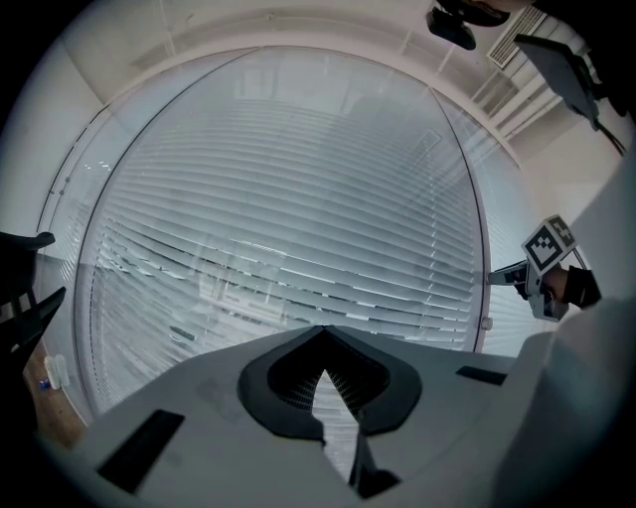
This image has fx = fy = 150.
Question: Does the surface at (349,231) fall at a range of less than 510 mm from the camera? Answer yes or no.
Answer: yes

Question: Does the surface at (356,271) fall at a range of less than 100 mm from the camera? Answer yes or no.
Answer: no

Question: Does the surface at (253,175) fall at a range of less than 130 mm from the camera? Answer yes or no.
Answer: no

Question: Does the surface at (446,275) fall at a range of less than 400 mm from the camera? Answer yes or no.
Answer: yes

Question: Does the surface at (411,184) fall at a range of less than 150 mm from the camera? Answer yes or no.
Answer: no

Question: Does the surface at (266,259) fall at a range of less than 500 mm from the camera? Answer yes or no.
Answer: yes

